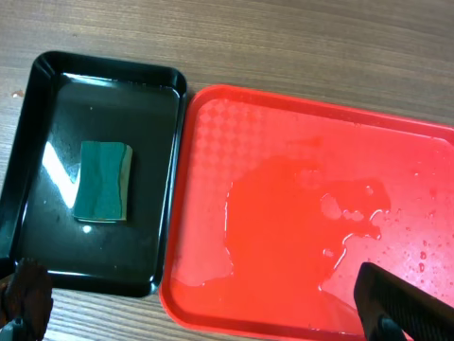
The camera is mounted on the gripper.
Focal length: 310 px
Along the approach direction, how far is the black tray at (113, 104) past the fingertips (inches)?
The black tray at (113, 104) is 12.8in ahead.
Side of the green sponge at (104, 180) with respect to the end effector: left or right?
Left, I think.
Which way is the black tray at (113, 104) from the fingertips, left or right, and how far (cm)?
Something like 11.7cm to the left.
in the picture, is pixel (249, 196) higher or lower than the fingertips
Pixel (249, 196) is higher in the picture.
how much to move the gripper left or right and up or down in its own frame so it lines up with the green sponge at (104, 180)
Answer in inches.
It's 4.5in to the left and 3.6in down.
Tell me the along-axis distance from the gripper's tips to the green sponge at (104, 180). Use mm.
Approx. 242mm.
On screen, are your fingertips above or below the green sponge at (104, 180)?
In the picture, the fingertips are below the green sponge at (104, 180).
